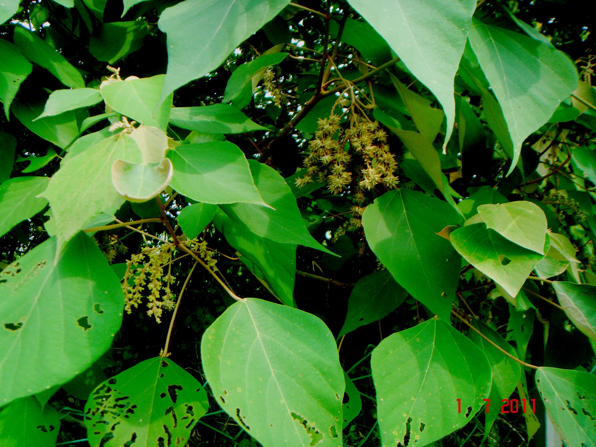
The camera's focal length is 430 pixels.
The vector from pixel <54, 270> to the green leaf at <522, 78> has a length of 36 centimeters.
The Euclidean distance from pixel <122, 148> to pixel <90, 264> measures 9 centimeters.
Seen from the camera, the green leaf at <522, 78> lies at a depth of 31 centimeters.
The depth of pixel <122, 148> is 27 centimeters.
